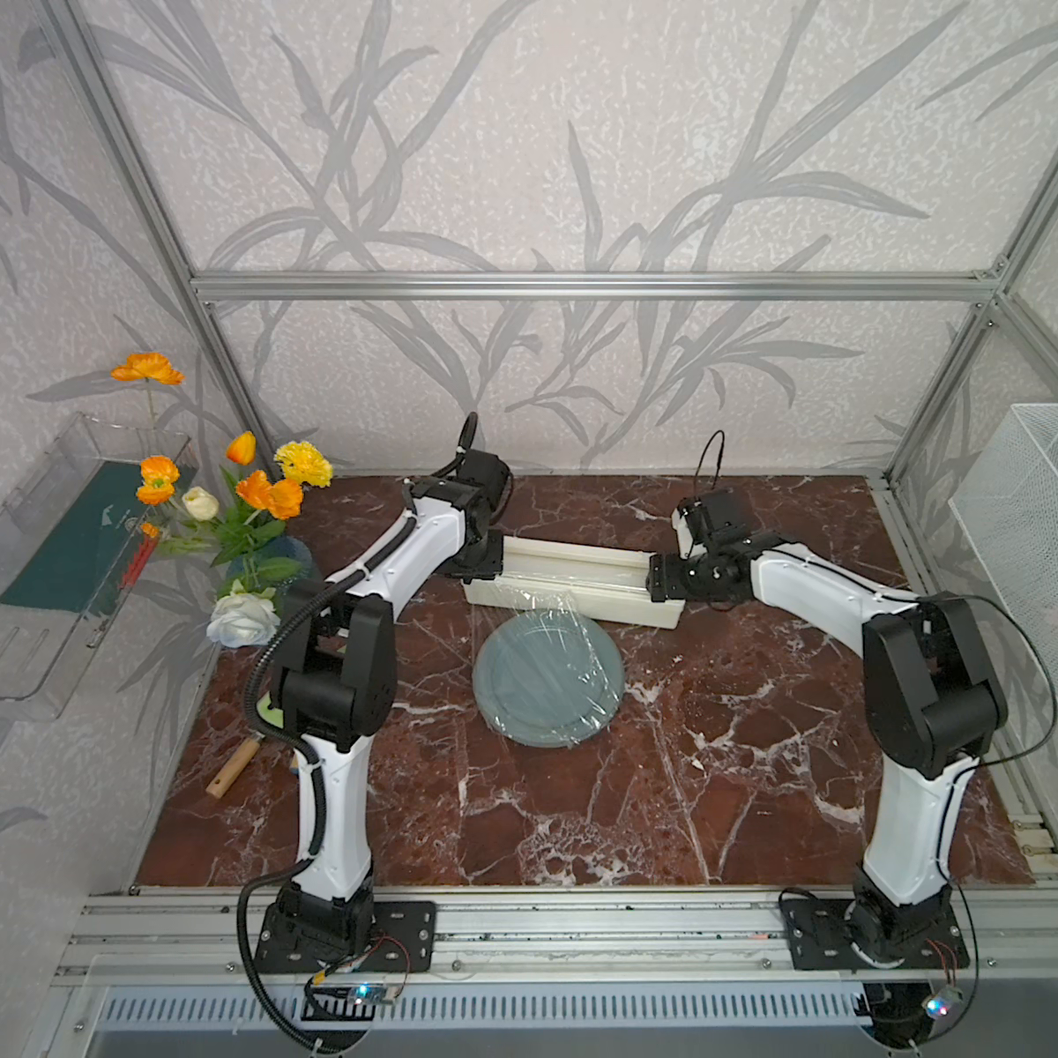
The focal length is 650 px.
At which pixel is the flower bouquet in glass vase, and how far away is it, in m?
(249, 535), 0.854 m
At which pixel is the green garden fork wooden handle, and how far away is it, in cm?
(242, 756), 86.8 cm
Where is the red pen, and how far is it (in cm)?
(143, 555), 70.8 cm
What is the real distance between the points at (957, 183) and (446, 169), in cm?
68.5
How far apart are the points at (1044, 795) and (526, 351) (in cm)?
100.0
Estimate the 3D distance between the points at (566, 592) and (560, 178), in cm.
57.2
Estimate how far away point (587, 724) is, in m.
0.896
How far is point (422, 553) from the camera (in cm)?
64.5
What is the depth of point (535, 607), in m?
0.980
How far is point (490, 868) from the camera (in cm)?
80.2
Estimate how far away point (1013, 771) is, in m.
0.898
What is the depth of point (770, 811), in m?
0.844
